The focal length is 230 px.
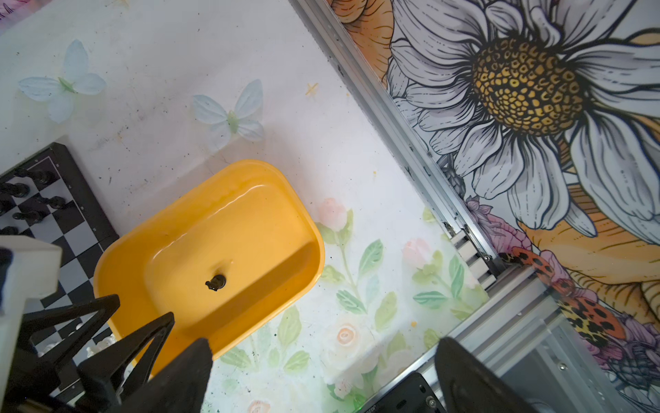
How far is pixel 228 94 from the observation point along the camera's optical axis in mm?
341

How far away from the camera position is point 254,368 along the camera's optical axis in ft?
1.048

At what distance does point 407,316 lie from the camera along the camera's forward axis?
1.084 ft

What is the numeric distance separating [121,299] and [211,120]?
24.4 cm

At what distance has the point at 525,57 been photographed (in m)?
0.203

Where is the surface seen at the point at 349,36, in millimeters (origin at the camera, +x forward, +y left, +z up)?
(399, -44, 293)

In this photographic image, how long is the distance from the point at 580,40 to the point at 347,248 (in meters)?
0.277

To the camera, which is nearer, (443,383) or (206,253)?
(443,383)

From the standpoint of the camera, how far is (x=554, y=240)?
281 mm

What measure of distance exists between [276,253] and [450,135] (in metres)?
0.293

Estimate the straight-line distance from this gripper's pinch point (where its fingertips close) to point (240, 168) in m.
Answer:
0.230

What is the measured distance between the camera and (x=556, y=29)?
0.581 ft

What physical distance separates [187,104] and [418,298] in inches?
16.77

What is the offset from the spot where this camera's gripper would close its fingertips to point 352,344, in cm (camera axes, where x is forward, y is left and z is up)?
(23.1, -4.1, -11.5)

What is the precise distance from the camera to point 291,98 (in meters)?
0.343

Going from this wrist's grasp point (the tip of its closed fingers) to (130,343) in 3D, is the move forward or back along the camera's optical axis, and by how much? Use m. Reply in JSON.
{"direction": "forward", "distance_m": 0.078}

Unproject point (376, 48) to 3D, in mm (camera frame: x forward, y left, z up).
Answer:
(362, -82, 248)

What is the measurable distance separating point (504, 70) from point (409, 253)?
0.219 meters

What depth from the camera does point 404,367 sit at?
338 mm

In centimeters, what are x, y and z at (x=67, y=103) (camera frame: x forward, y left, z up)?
(33.2, 36.6, 15.5)

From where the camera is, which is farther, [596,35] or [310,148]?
[310,148]

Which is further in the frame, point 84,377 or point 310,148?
point 310,148

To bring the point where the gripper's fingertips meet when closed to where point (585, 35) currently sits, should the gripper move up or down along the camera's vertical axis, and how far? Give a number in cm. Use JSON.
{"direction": "up", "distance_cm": 17.3}

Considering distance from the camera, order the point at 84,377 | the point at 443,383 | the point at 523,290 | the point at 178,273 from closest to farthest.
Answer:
1. the point at 443,383
2. the point at 84,377
3. the point at 178,273
4. the point at 523,290

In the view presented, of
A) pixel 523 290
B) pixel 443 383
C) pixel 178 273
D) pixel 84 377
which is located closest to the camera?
pixel 443 383

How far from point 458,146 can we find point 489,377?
12.93 inches

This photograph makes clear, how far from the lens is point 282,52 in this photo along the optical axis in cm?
34.7
